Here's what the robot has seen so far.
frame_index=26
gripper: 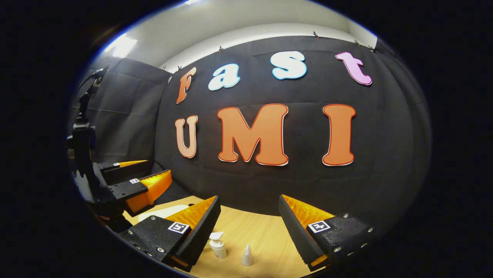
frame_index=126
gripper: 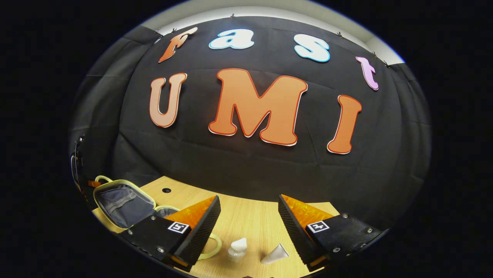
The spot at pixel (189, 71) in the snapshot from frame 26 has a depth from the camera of 0.75 meters.
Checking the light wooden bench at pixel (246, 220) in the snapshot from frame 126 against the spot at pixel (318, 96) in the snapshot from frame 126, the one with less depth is the spot at pixel (318, 96) in the snapshot from frame 126.
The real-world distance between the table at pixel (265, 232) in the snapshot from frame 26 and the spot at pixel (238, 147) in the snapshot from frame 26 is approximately 0.48 meters.
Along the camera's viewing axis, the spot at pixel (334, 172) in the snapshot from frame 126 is 0.47 meters out.
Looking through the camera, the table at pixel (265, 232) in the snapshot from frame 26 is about 0.48 meters away.
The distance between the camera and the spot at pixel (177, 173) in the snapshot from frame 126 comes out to 0.62 meters.
